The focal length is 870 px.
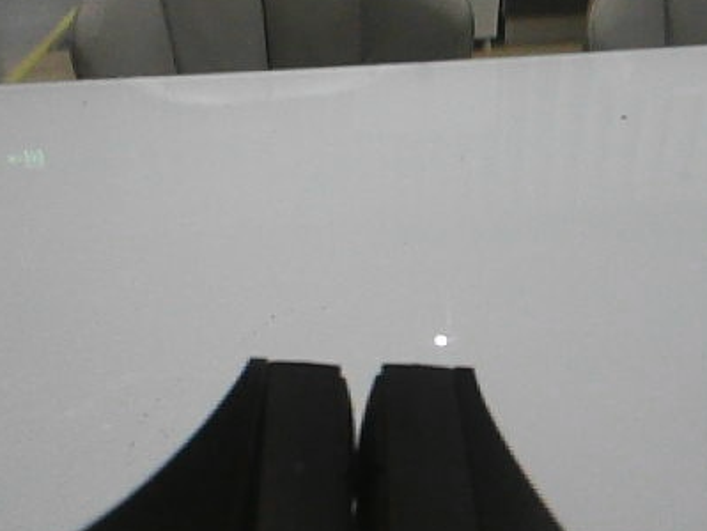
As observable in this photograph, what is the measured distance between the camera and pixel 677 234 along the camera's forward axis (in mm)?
565

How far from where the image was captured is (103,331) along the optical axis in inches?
19.72

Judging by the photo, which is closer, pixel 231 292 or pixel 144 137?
pixel 231 292

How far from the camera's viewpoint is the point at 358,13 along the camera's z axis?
1.116 metres

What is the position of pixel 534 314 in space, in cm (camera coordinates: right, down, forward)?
(10.2, 2.8, 49.3)

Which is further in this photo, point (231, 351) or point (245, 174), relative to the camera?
point (245, 174)

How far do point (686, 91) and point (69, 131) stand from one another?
1.849 ft

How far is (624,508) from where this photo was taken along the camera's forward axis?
0.365m

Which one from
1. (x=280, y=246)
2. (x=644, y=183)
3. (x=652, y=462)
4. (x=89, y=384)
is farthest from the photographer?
(x=644, y=183)

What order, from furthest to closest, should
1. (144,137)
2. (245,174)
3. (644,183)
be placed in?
(144,137), (245,174), (644,183)

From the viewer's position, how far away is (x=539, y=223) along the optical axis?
587 mm

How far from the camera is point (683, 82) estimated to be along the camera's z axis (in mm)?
815

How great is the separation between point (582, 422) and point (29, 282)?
0.348 metres

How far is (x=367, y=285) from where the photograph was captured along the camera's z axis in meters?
0.528

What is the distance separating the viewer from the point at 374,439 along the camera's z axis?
3.95 inches

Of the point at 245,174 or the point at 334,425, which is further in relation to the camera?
the point at 245,174

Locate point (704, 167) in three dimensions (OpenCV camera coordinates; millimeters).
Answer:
(264, -74, 652)

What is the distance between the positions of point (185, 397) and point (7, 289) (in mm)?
174

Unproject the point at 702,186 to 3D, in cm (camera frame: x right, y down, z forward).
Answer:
(25.2, -5.7, 62.5)

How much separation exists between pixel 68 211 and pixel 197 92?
0.871 ft

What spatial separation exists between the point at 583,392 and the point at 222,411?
1.168 feet

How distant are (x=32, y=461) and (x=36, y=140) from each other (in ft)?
1.417

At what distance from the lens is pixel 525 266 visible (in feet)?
1.771
